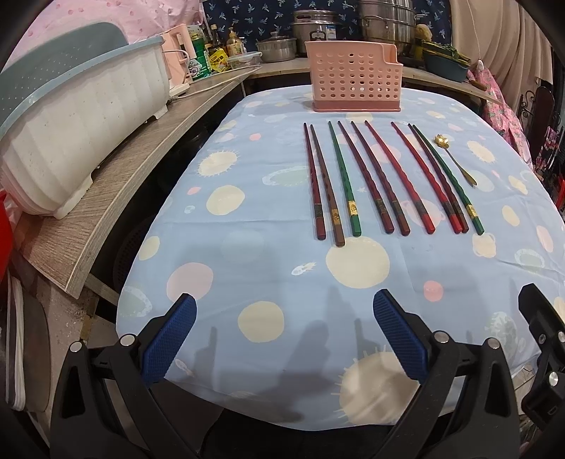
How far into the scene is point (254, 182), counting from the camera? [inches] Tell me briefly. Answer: About 10in.
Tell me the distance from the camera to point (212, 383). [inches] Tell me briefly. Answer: Estimated at 5in.
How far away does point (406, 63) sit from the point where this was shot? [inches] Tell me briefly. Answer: Around 25in.
